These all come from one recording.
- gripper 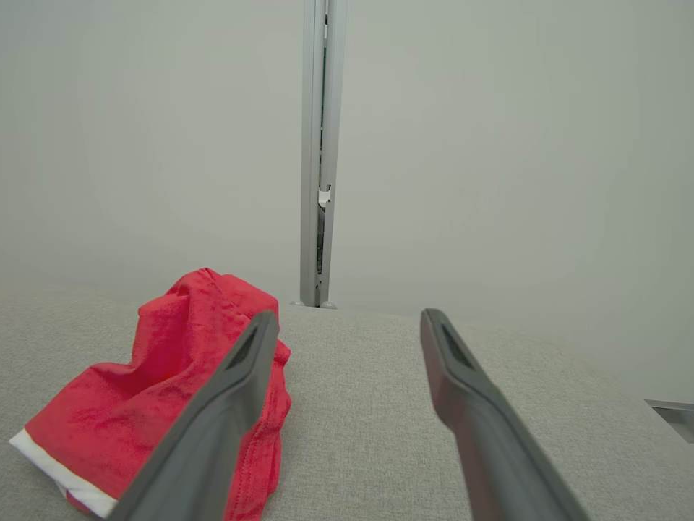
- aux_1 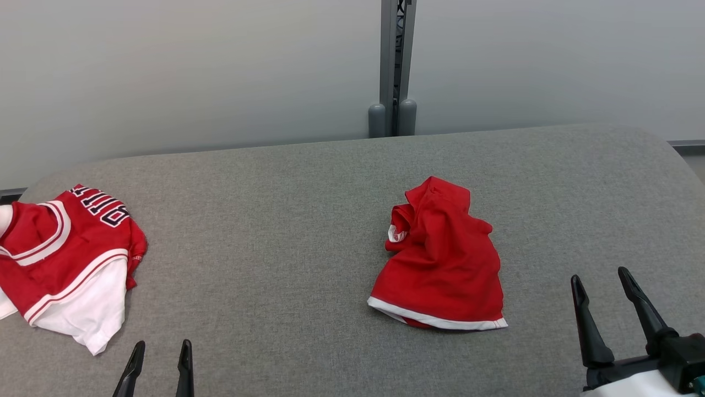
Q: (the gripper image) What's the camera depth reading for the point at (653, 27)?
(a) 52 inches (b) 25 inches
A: b
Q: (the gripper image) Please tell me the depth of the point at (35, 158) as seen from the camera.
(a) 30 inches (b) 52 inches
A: a
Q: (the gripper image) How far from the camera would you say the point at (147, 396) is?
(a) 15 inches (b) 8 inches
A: b
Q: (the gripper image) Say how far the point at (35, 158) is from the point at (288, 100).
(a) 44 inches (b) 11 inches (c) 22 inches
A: c
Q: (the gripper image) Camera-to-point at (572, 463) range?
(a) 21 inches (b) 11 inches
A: b
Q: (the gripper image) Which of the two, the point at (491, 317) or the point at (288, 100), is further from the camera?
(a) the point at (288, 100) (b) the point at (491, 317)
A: b
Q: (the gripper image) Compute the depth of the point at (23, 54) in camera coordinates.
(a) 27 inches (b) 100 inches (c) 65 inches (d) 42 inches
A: a
